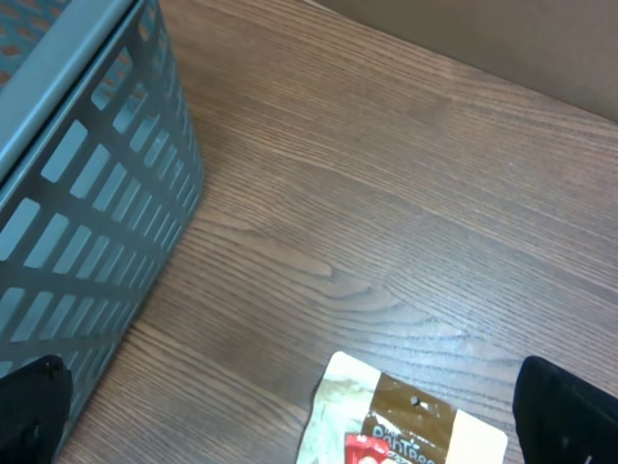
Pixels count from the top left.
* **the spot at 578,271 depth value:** 0.391 m
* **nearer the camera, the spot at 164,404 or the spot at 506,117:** the spot at 164,404
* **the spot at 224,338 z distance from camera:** 0.372 m
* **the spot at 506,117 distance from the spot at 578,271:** 0.162 m
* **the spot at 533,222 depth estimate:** 0.402 m
